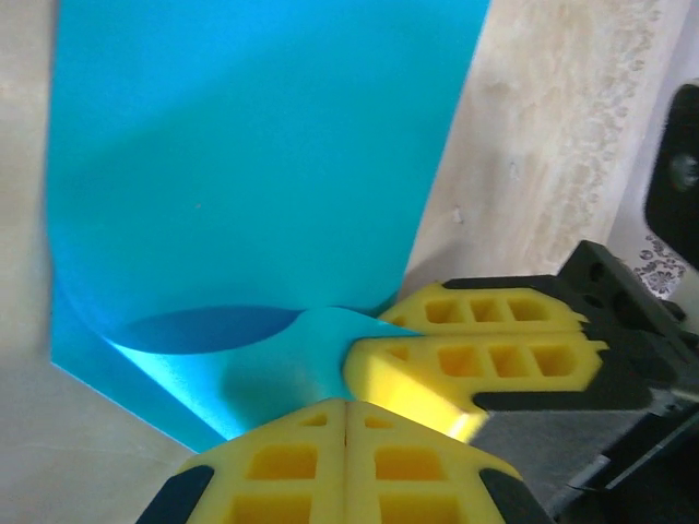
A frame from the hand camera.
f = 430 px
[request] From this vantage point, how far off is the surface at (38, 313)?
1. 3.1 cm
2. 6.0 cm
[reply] 2
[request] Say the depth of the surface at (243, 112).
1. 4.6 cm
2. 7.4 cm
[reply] 2
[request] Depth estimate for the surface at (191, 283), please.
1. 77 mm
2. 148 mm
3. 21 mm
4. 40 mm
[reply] 1
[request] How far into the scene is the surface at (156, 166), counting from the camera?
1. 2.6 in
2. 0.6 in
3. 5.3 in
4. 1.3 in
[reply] 1
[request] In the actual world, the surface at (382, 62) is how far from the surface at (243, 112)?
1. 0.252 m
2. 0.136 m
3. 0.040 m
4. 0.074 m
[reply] 3
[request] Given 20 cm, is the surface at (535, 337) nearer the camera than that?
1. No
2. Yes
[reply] 2
